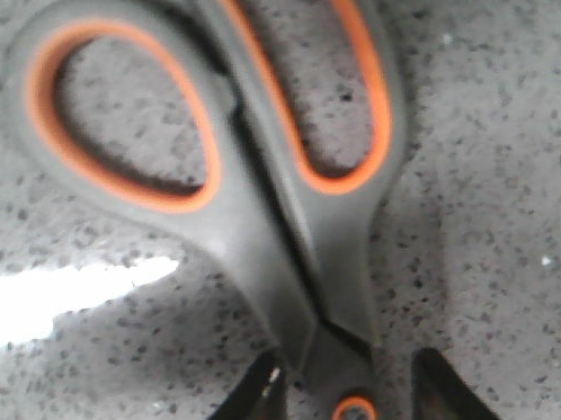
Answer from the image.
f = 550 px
(1) distance camera the scissors at (258, 241)
Solution: 122 millimeters
(2) How big is the sideways gap from the hand to the scissors at (258, 241), and which way?
Solution: 21 millimeters left
(3) In the gripper frame, what's the up/down move from the current aim to the scissors at (258, 241)?
Solution: 28 millimeters up
